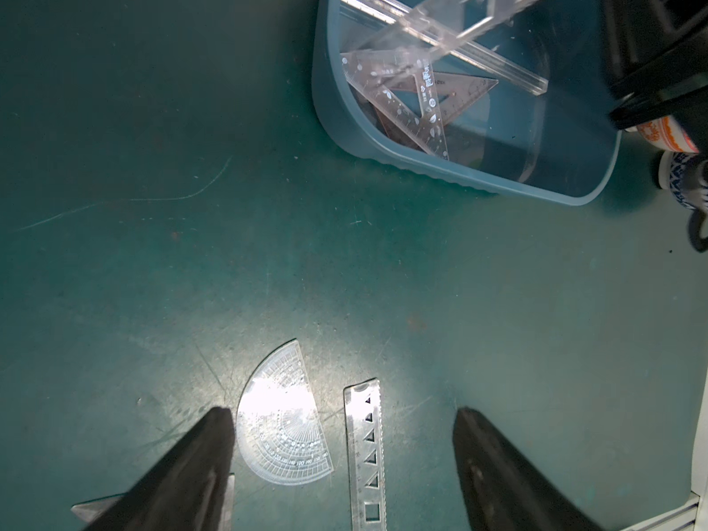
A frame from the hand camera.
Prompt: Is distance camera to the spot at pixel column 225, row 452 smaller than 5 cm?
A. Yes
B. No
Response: B.

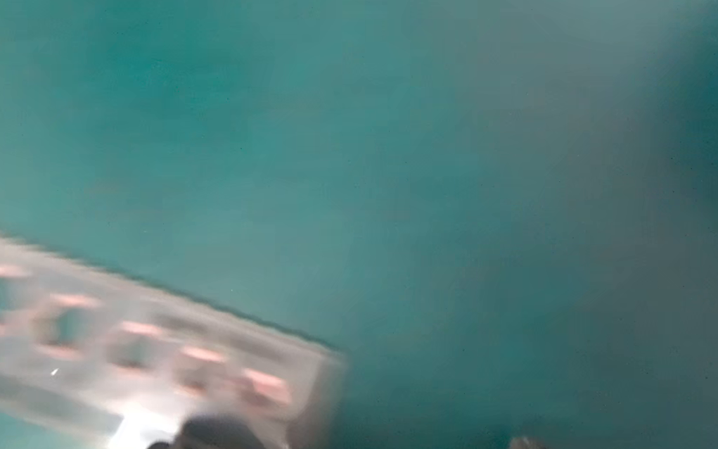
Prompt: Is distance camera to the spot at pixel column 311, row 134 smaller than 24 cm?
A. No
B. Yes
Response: B.

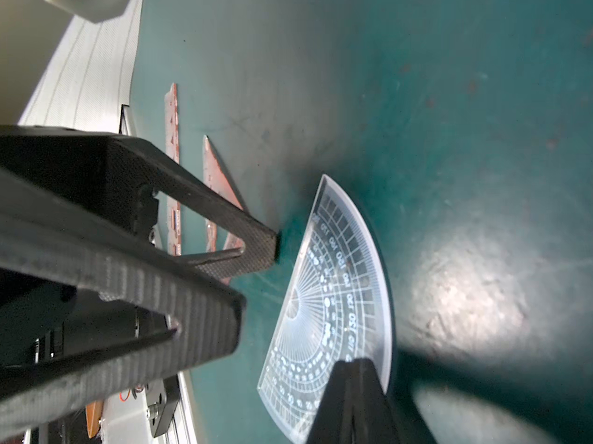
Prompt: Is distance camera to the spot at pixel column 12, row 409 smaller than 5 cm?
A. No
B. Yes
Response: A.

